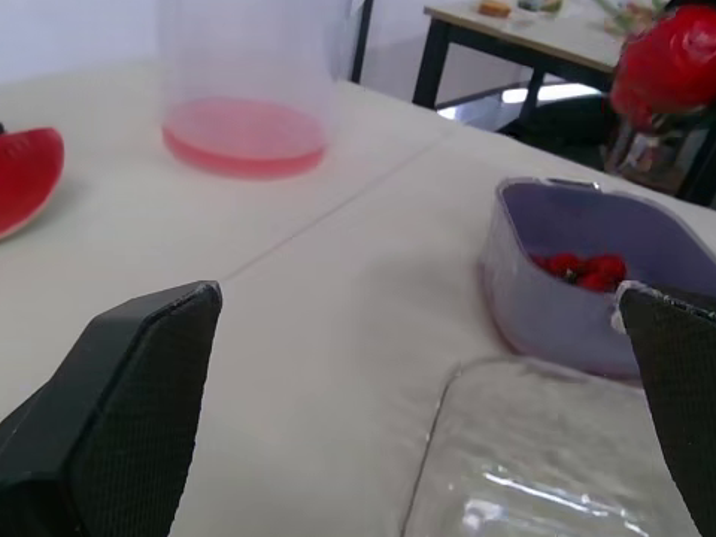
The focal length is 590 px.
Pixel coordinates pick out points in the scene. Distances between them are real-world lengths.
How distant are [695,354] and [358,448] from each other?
239mm

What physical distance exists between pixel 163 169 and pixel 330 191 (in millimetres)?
152

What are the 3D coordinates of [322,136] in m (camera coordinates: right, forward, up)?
(-0.035, 0.585, 0.133)

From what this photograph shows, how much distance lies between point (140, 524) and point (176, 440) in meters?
0.013

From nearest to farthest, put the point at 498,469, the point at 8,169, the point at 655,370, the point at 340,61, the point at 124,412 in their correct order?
the point at 124,412
the point at 655,370
the point at 498,469
the point at 8,169
the point at 340,61

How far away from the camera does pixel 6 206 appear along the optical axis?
15.54 inches

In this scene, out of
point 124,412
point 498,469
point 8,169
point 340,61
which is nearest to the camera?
point 124,412

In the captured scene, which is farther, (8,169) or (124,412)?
(8,169)

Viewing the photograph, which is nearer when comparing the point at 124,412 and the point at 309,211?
the point at 124,412

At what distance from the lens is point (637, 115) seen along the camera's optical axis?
0.191m

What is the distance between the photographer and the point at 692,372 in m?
0.079

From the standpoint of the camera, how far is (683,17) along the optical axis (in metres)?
0.172

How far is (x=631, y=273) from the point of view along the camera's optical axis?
0.457 meters

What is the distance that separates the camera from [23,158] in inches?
15.82

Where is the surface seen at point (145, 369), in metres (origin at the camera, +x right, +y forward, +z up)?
(-0.025, 0.071, -0.012)

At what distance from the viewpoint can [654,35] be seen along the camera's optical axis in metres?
0.178

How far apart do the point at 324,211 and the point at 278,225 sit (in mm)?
48

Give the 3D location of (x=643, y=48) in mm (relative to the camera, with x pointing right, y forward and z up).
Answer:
(90, 179, 69)

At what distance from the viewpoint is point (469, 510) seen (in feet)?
0.930

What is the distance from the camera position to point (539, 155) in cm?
71.0

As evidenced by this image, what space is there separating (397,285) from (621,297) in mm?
327

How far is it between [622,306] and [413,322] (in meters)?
0.297

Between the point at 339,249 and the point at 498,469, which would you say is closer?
the point at 498,469
